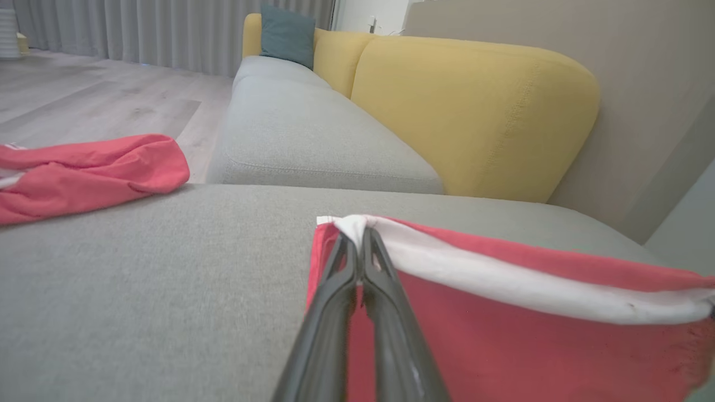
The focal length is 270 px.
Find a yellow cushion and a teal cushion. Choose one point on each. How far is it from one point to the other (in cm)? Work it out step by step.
Yellow cushion: pixel (487, 105), depth ≈ 64.7 cm
Teal cushion: pixel (286, 27), depth ≈ 229.4 cm
Offset in the image plane ≈ 161.8 cm
Depth offset = 229.4 − 64.7 = 164.7 cm
Distance = √(offset in the image plane² + depth offset²) = √(161.8² + 164.7²) = 230.9 cm
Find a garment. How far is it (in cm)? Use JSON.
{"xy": [73, 177], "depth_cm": 25.7}
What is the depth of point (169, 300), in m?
0.198
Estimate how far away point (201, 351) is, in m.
0.173
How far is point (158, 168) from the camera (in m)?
0.333
